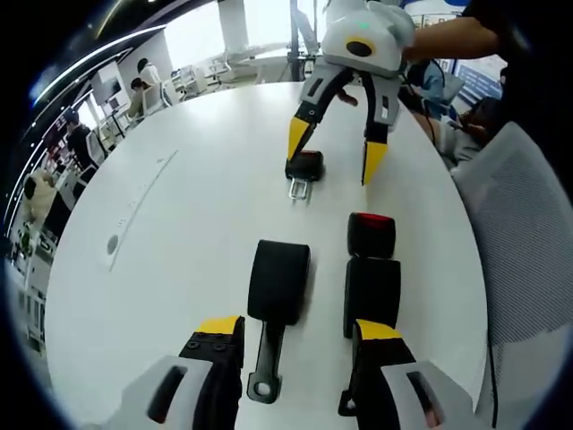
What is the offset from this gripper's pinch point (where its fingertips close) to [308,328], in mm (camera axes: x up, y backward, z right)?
(-39, -52, 10)

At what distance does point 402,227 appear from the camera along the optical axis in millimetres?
218

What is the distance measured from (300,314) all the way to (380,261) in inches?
3.71

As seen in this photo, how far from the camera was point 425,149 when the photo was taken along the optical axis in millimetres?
306

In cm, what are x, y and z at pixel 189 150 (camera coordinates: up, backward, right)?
(17.1, -34.3, -23.2)

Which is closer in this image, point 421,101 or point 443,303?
point 443,303

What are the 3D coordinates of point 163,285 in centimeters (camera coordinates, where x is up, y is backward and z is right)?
(-7.3, -19.5, -17.1)

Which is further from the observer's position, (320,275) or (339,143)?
(339,143)

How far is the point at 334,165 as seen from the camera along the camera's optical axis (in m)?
0.281

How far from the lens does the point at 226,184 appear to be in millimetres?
274

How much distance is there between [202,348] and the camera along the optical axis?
0.066m

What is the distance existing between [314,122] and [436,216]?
0.214 metres

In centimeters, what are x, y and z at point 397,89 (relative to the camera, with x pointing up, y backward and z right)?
(14.5, -13.5, 10.6)

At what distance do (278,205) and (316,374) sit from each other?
0.667ft

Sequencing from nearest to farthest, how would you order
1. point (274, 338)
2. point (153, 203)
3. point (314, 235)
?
1. point (274, 338)
2. point (314, 235)
3. point (153, 203)

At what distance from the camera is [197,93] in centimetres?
255.2

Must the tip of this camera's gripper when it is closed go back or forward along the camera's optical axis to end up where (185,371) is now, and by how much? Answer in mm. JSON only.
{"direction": "back", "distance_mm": 67}

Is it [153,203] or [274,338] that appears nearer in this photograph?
[274,338]

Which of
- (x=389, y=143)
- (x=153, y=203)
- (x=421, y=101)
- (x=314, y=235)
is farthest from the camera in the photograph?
(x=421, y=101)

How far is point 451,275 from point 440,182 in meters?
0.173

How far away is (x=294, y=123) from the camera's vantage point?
18.0cm

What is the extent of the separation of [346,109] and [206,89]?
3.660 meters

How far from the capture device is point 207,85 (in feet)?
8.301

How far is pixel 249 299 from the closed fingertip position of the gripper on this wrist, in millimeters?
64

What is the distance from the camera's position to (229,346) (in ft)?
0.234

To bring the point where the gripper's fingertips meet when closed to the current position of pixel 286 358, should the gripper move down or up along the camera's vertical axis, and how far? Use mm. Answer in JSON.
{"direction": "down", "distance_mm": 67}

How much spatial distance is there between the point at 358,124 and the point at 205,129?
36.5 cm
